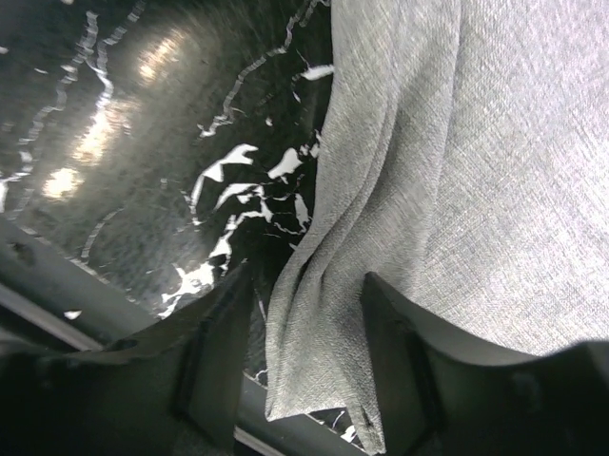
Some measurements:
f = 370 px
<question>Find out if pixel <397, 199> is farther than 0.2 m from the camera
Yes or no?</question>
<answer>No.</answer>
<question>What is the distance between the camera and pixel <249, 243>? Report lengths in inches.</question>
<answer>6.2</answer>
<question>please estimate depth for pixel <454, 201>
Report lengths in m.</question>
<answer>0.154</answer>
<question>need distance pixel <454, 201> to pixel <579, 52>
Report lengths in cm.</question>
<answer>7.3</answer>
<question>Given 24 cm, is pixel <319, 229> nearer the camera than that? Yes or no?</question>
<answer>Yes.</answer>
